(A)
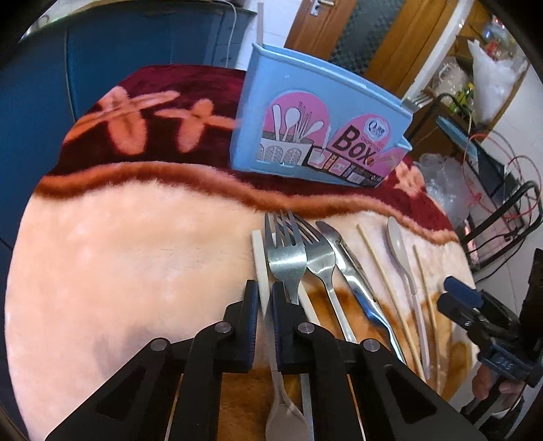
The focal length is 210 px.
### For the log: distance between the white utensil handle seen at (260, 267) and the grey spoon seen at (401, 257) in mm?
140

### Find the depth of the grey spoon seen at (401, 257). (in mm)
170

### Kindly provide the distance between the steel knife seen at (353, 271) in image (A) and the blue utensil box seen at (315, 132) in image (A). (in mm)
112

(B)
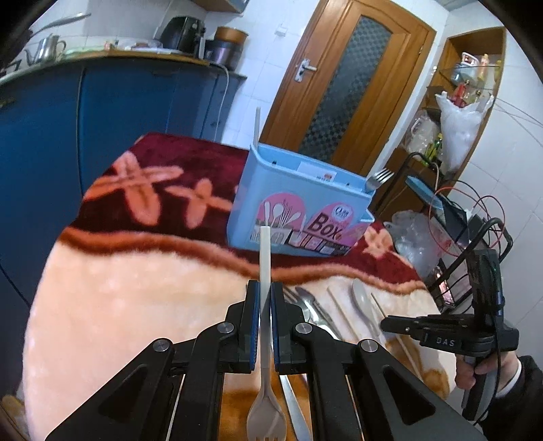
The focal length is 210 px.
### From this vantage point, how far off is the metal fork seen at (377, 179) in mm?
278

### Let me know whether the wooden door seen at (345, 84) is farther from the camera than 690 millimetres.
yes

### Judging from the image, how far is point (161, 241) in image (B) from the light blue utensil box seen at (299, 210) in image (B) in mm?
146

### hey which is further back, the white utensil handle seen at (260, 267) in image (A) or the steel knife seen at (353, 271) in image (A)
steel knife

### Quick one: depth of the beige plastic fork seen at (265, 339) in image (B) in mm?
109

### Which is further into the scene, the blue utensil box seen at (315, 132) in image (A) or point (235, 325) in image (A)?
blue utensil box seen at (315, 132) in image (A)

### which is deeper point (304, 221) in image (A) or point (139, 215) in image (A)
point (304, 221) in image (A)

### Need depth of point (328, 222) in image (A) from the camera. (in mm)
171

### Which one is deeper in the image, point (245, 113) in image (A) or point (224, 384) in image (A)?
point (245, 113) in image (A)

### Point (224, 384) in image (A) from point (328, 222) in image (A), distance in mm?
143

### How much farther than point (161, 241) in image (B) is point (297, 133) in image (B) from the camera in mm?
1137

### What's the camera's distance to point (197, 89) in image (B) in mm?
820

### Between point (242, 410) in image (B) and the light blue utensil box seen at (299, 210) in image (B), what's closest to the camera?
point (242, 410) in image (B)

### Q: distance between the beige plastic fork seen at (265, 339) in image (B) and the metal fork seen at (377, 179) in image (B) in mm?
276

